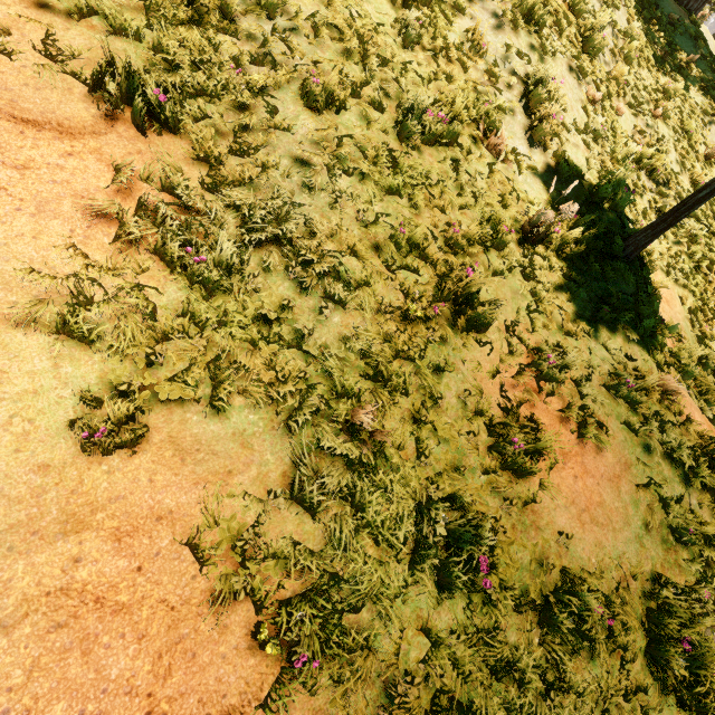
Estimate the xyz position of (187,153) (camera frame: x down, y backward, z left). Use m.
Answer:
(-1.75, -3.06, 1.46)

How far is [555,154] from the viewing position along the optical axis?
543 cm

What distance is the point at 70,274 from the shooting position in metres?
2.38

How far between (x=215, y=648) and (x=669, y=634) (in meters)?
4.04

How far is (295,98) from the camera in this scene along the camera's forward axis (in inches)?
139

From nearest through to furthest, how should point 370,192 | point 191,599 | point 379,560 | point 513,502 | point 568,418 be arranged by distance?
point 191,599
point 379,560
point 513,502
point 370,192
point 568,418

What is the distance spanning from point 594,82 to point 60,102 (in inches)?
322

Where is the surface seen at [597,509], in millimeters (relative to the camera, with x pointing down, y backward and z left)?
(1477, -3463, -2321)

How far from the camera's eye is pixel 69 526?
2.02 metres

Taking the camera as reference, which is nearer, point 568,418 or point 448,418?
point 448,418

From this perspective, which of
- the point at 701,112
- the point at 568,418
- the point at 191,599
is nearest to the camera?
the point at 191,599

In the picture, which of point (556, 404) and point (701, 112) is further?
point (701, 112)

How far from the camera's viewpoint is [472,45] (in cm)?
516

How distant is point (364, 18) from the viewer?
426 centimetres

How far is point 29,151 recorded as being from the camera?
2590 mm

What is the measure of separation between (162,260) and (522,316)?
3.63m

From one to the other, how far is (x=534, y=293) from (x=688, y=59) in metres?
14.8

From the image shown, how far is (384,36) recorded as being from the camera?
4355mm

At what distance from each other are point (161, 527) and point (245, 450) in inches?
25.9

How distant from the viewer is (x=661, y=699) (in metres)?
3.12

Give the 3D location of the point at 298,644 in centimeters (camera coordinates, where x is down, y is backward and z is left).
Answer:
(182, -227, 37)

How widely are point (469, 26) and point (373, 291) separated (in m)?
4.84

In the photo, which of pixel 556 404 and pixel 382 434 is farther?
pixel 556 404
